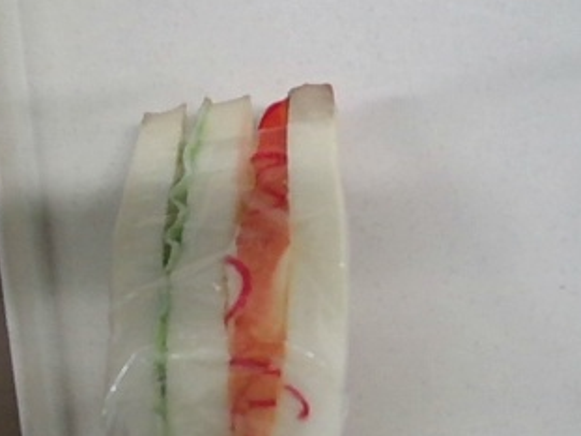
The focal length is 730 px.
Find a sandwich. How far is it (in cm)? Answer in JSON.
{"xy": [226, 348], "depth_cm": 12.4}
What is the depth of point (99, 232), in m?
0.216
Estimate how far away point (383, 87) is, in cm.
20.8
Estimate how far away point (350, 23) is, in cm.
20.5
